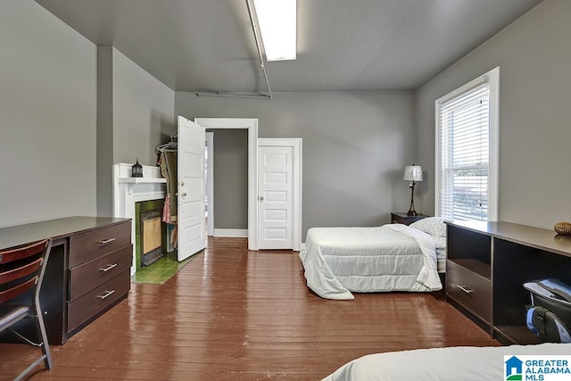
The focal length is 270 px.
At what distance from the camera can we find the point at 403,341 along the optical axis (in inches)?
80.1

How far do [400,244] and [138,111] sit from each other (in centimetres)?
374

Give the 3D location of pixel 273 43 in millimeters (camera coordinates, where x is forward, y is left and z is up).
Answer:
(2930, 133, 1624)

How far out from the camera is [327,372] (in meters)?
1.68

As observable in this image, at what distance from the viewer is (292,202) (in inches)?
185

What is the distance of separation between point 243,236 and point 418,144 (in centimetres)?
384

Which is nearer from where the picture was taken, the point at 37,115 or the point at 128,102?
the point at 37,115

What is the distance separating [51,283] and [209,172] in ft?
12.8

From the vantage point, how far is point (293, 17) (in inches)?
96.7

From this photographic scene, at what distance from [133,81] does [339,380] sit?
4.00 metres

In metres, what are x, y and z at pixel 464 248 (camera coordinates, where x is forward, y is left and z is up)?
(2.66, -1.79, -0.58)

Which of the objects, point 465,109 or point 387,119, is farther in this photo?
point 387,119

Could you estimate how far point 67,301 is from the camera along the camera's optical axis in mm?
1997

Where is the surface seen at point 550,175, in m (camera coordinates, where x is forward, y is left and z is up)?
(2.25, -2.24, 0.13)

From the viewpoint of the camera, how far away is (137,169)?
338 cm

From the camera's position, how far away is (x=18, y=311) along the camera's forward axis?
5.21ft

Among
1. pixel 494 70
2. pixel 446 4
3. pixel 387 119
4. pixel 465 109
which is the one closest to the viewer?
pixel 446 4

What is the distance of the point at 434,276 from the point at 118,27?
4.18 m

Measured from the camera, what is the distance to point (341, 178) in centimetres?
464

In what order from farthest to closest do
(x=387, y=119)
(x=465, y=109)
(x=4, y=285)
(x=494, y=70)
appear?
1. (x=387, y=119)
2. (x=465, y=109)
3. (x=494, y=70)
4. (x=4, y=285)

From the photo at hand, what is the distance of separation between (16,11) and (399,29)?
135 inches

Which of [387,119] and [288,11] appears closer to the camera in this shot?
[288,11]

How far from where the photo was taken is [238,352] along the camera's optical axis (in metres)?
1.89
